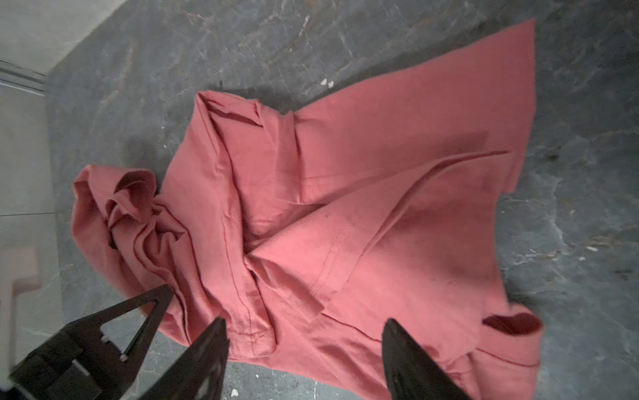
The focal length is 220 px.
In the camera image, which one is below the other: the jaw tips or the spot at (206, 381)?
In the camera image, the spot at (206, 381) is below the jaw tips.

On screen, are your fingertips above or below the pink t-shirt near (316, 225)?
In the image, the fingertips are below the pink t-shirt near (316, 225).

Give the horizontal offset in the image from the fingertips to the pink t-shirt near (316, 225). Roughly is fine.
Should be 0.01 m right.

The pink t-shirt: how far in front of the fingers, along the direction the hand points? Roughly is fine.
0.08 m ahead.

